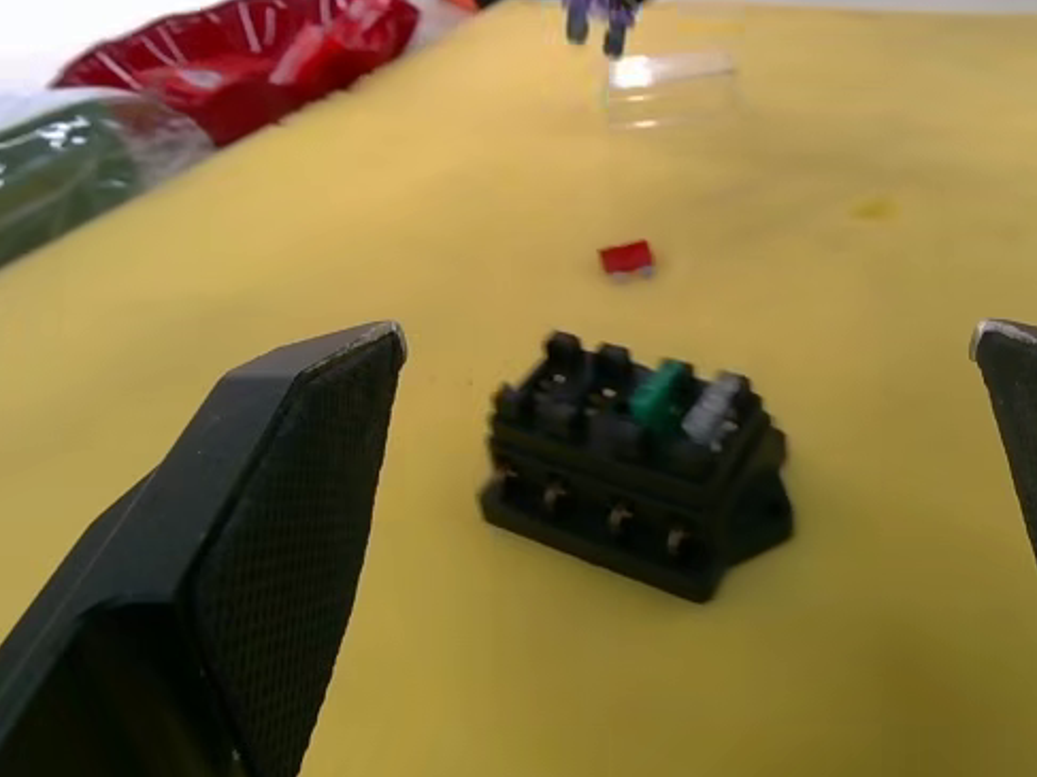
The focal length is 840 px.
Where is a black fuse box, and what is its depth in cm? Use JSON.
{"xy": [635, 469], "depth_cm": 18.8}
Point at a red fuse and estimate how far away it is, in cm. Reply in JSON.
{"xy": [620, 260], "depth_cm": 30.4}
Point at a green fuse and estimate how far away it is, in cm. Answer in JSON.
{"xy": [654, 409], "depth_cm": 19.1}
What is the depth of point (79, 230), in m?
0.41
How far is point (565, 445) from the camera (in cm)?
19.7
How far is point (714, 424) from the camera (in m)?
0.19
